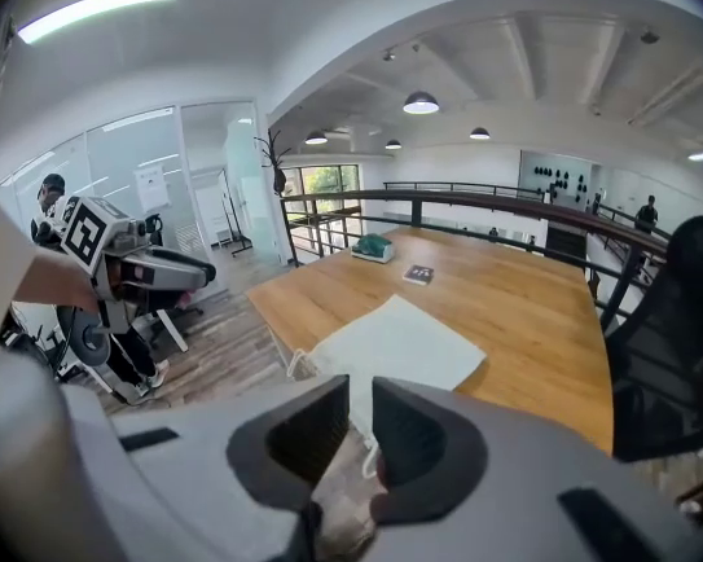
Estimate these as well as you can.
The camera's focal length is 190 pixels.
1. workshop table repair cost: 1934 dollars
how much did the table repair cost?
the table repair cost 1934 dollars.
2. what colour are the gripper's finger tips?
black
3. Tell me how far into the scene the spot at (303, 345) sits, measured from the camera. Report lengths in cm.
approx. 41.7 cm
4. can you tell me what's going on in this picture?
it's a wide-angle view from a gripper over a wooden table in a bright indoor space with railings, with a few items on the table and some people in the background.
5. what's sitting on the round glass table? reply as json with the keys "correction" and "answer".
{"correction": "the table isn't round or glass, it has straight edges and a wooden top", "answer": "a white fabric item with cords, a green item and a small dark flat item"}
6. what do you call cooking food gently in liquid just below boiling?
simmering
